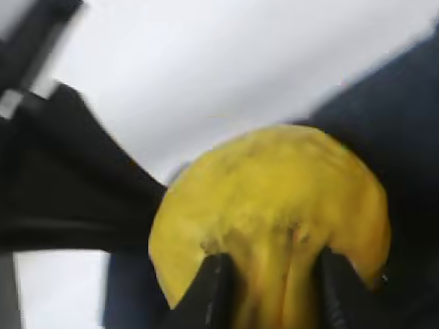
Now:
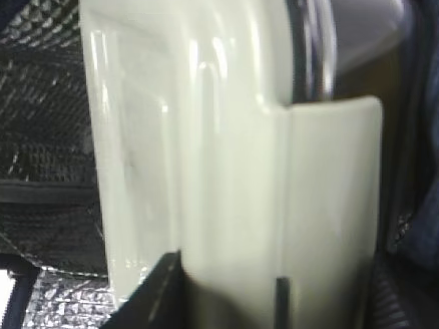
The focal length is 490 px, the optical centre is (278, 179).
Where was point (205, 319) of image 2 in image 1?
moved
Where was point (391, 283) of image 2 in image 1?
on the gripper
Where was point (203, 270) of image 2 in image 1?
moved
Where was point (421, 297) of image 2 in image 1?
on the gripper
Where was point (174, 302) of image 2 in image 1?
on the gripper
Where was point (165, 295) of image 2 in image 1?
on the gripper
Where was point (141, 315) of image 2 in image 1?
on the gripper
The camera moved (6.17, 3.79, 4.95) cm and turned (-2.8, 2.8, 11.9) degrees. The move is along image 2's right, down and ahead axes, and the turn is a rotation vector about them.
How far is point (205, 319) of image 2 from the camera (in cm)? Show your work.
Same point in image 1: it moved, so can't triangulate
Depth ≈ 10.2 cm
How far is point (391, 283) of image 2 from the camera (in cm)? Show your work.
Same point in image 1: it moves with the camera, so can't triangulate
Depth ≈ 9.7 cm
